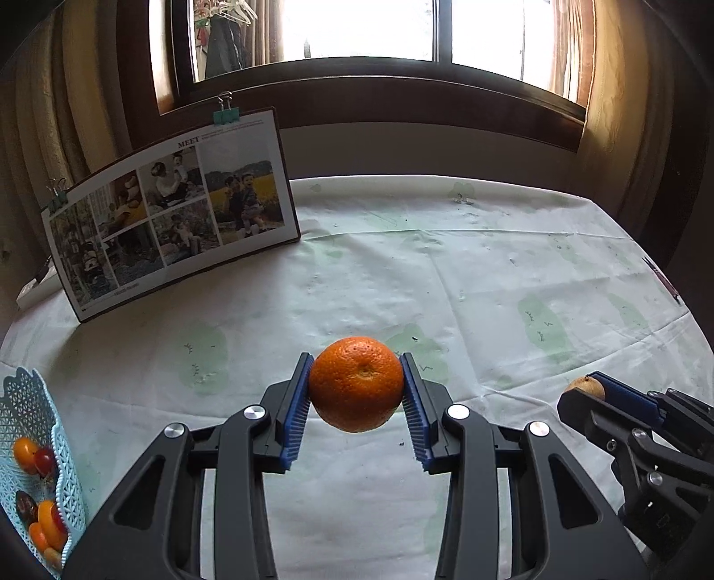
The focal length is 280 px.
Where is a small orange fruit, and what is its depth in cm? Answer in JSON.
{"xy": [355, 381], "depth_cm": 9.5}
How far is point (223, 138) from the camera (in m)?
0.21
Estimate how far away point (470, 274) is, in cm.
24.0
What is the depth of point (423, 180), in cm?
34.8
